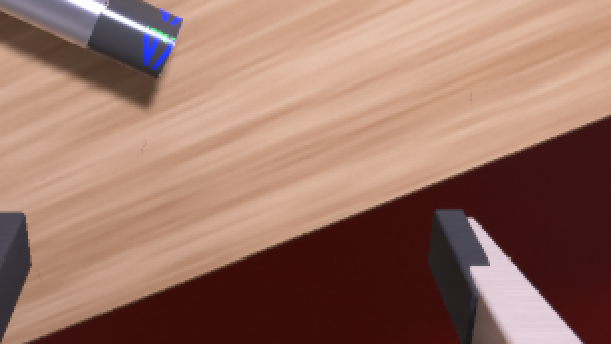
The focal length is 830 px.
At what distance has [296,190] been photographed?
0.296 m

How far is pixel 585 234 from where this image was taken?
1.231 metres

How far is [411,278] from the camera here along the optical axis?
49.20 inches

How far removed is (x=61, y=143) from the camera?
0.927 ft

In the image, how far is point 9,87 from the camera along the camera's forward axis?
0.272 metres

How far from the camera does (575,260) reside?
4.102ft

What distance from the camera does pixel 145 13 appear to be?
0.249m

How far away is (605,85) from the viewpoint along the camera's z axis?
11.22 inches
